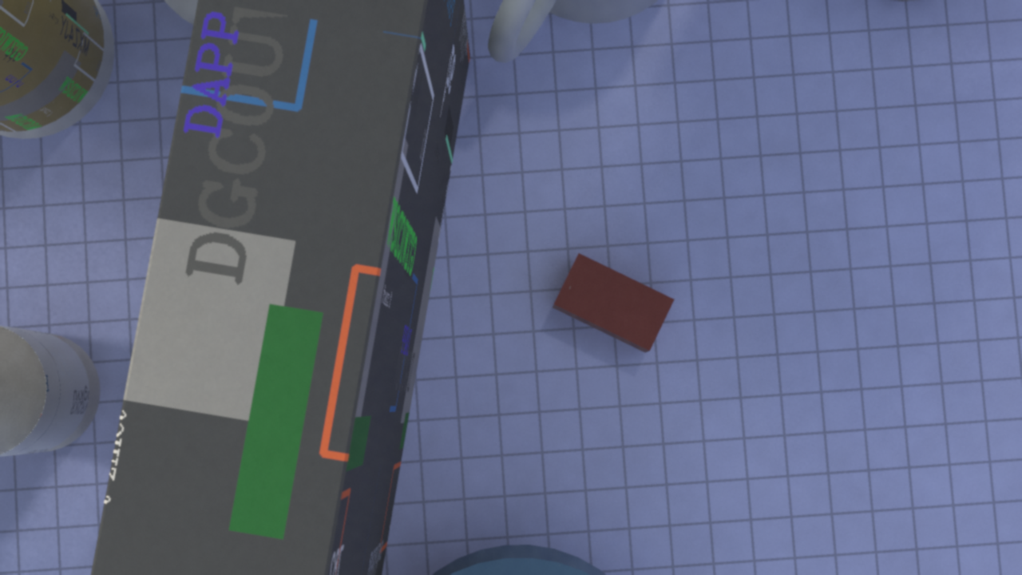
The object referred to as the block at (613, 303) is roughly 0.040 m long.
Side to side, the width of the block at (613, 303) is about 0.023 m.
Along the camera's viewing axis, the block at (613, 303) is 0.542 m out.
